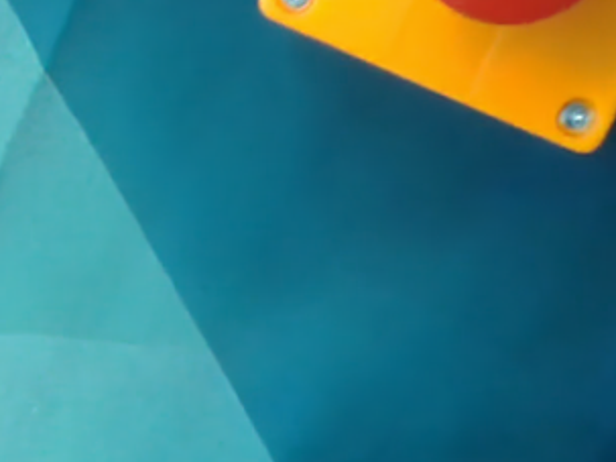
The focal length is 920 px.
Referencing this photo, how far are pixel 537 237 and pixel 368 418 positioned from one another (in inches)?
2.96

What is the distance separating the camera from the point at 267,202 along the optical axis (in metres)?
0.267

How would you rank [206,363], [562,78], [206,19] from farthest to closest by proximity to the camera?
[206,363], [206,19], [562,78]

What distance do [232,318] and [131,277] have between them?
0.107 feet

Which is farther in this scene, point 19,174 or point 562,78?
point 19,174

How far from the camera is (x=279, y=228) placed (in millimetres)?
268

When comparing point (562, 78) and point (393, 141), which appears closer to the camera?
point (562, 78)

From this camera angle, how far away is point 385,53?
0.192 metres

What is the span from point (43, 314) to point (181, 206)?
2.18 inches

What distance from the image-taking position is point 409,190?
10.37 inches

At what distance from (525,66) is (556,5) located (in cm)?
2.4

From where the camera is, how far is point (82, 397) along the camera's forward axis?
28.5 centimetres

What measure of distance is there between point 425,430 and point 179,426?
3.01 inches

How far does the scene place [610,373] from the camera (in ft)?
0.895

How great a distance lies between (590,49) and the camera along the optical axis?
7.45 inches

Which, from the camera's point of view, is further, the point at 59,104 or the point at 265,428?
the point at 265,428

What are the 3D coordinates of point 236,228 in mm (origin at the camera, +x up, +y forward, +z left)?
(1, 269, 21)

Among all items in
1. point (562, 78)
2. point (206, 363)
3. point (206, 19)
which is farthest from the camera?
point (206, 363)

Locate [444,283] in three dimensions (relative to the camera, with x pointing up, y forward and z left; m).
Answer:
(-0.016, 0.269, -0.040)

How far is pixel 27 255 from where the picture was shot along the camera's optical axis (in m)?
0.275

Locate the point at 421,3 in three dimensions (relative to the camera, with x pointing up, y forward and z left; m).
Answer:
(0.047, 0.189, -0.023)

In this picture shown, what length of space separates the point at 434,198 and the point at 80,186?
0.103 m

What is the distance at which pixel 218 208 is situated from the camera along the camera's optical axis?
0.268 metres
